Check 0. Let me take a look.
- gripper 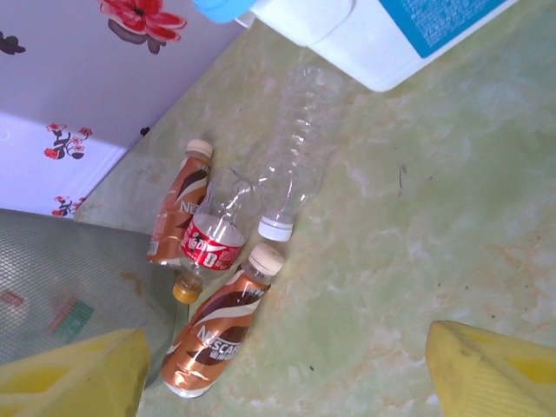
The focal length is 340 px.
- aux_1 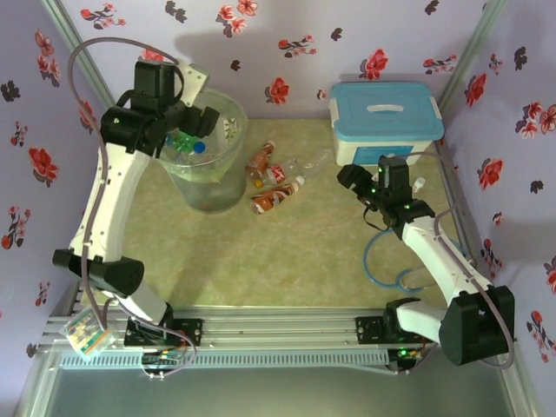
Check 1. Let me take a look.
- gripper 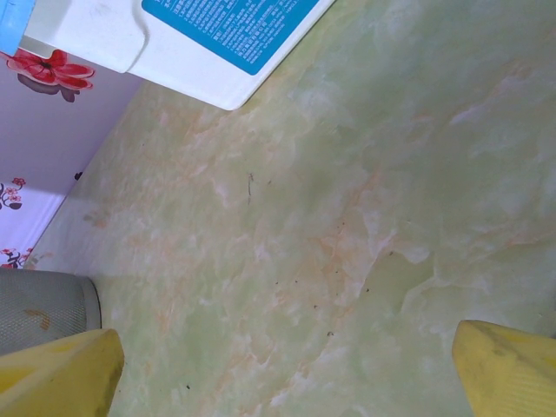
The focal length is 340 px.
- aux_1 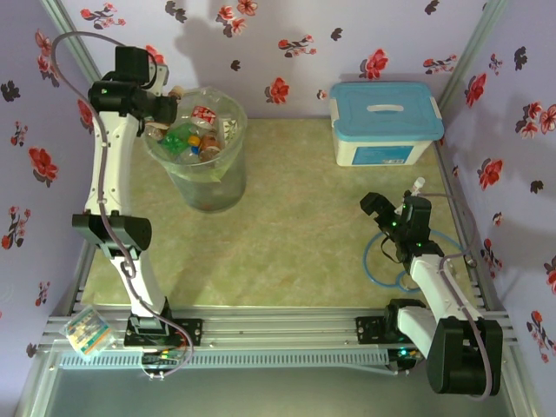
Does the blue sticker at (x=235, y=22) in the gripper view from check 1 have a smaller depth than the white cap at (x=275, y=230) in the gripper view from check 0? yes
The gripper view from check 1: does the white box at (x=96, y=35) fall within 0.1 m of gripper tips no
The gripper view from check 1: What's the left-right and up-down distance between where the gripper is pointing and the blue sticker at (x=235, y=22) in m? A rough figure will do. 0.03 m to the left, then 0.09 m up
